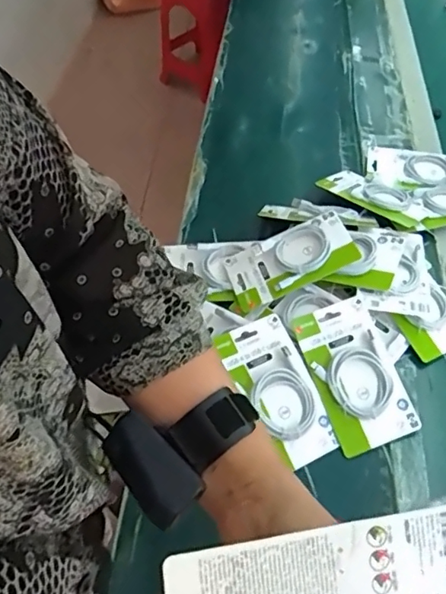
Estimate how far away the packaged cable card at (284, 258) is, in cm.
74.9
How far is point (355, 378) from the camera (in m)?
0.652
